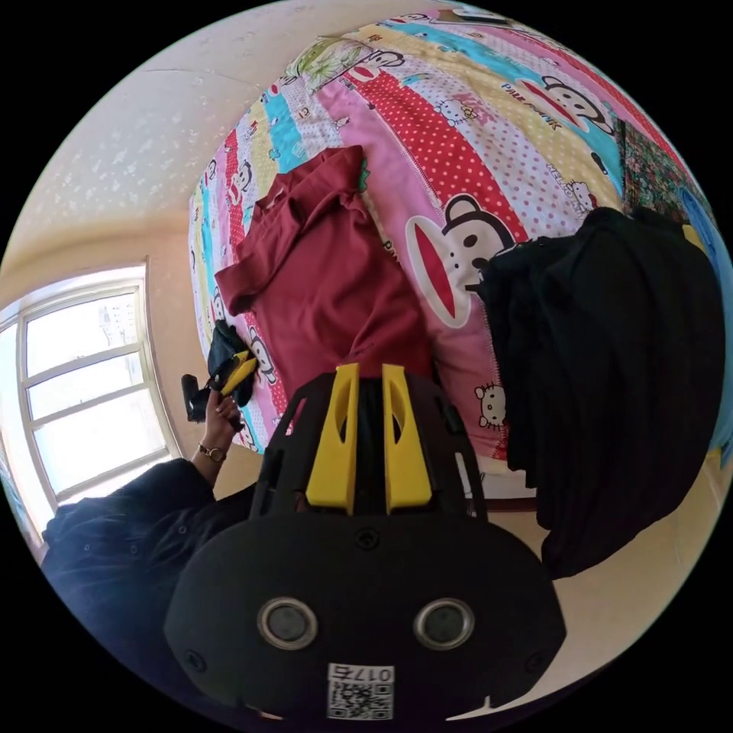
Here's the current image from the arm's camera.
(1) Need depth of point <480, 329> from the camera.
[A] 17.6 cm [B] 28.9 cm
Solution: [B] 28.9 cm
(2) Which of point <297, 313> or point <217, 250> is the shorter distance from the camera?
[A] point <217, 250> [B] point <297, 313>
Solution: [B] point <297, 313>
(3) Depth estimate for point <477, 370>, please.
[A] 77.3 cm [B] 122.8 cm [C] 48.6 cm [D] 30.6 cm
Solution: [D] 30.6 cm
